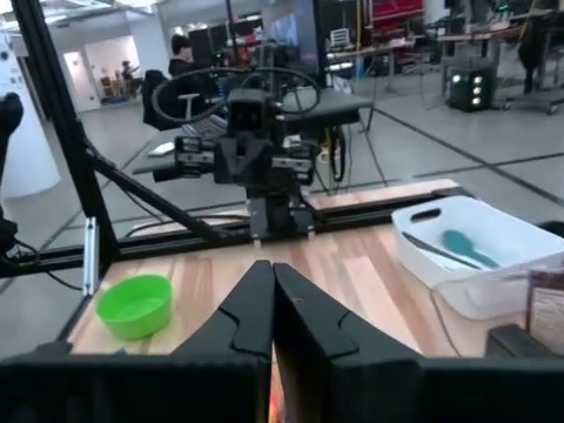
The bowl located at column 134, row 306 measures 12 centimetres across.
